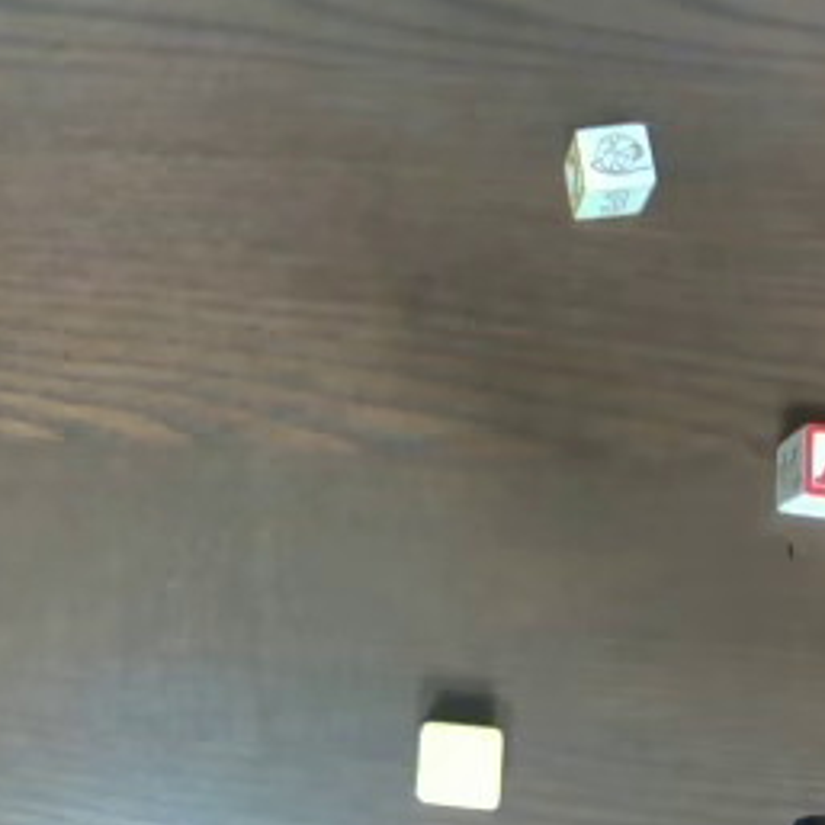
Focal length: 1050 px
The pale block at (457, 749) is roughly 3.1 centimeters across.
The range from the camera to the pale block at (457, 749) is 39.3 centimeters.
